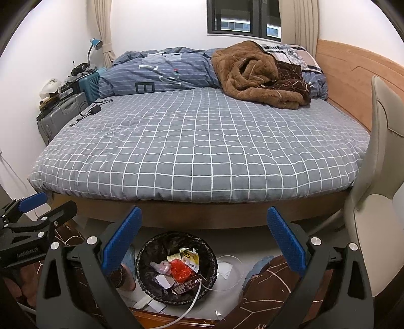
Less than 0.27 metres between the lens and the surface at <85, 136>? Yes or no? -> No
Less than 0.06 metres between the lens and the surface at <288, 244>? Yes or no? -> No
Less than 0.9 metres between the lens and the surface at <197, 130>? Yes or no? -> Yes
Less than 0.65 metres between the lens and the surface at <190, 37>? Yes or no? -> No
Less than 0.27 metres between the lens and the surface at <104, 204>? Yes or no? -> No
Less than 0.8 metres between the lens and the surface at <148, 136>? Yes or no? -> Yes
